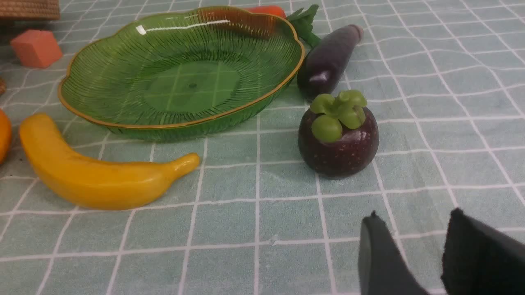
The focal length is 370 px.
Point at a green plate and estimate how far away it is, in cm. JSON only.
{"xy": [172, 132], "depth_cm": 32.0}
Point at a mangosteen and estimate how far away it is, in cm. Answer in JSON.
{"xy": [338, 139], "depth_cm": 26.5}
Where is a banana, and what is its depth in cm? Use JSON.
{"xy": [99, 175], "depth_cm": 27.7}
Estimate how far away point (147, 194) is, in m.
0.282
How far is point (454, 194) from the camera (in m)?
0.277
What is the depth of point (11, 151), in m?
0.355
